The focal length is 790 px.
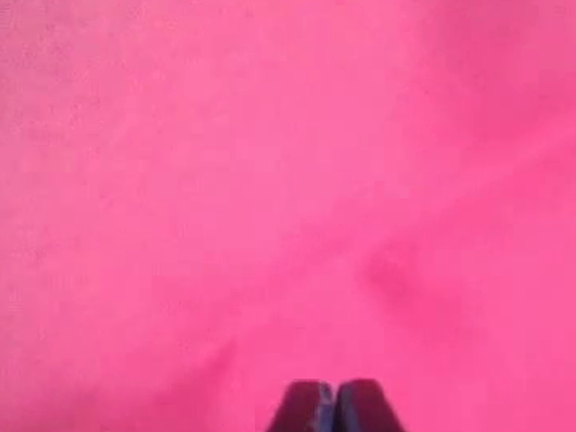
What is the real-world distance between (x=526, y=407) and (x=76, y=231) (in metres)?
0.098

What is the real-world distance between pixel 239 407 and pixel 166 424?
0.015 metres

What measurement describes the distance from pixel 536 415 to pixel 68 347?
9.5 centimetres

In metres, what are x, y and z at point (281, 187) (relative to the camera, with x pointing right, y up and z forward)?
(-0.001, 0.006, 0.166)

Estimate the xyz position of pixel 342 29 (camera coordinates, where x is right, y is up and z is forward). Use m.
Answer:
(0.012, 0.040, 0.169)

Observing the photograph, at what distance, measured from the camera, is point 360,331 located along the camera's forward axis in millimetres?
161

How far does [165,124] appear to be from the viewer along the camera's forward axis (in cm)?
16.9

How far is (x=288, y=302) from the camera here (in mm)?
163

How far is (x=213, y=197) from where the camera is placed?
0.166 m

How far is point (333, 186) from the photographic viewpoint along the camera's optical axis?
166 millimetres

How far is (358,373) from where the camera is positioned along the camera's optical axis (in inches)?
6.29

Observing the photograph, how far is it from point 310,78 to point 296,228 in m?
0.032

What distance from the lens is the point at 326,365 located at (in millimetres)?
161

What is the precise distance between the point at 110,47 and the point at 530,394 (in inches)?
4.43

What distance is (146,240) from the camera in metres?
0.166

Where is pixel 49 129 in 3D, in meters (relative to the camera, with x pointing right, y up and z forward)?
(-0.050, 0.018, 0.170)

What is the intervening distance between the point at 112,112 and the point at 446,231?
0.245 ft

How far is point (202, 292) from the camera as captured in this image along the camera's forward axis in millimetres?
164
